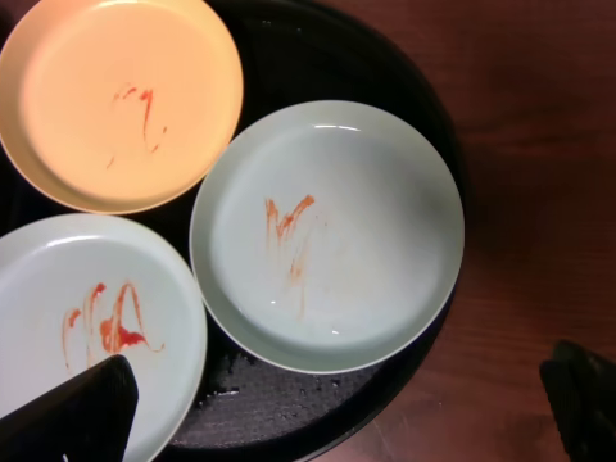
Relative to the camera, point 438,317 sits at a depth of 27.9 centimetres.
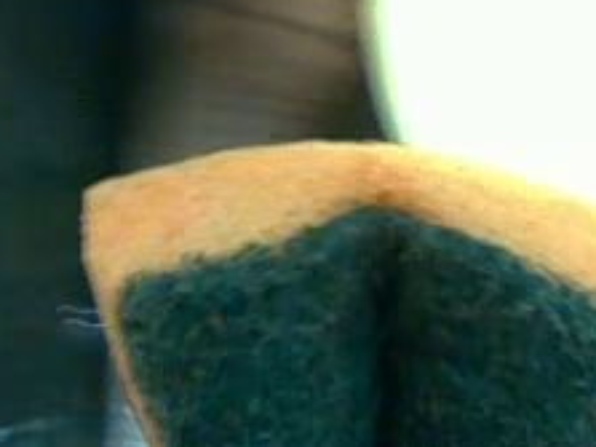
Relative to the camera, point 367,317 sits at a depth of 7.4 centimetres.
